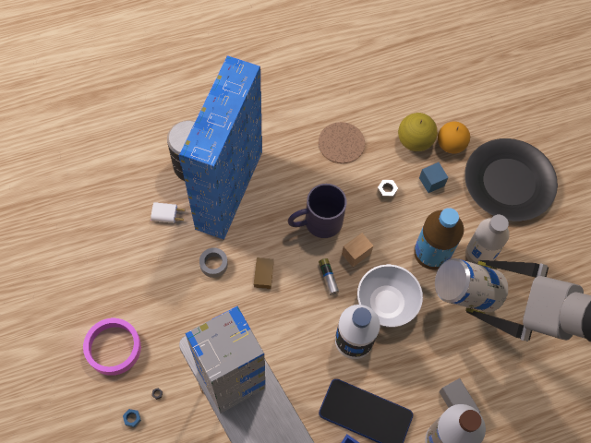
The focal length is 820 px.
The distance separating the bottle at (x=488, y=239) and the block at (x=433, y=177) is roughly 0.18 meters.
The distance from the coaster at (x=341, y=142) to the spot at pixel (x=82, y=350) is 0.61 meters.
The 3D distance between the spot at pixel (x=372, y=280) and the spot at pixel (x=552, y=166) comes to 0.42 meters.
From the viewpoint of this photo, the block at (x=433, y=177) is 1.51 meters away.
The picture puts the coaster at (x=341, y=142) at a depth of 1.57 meters.
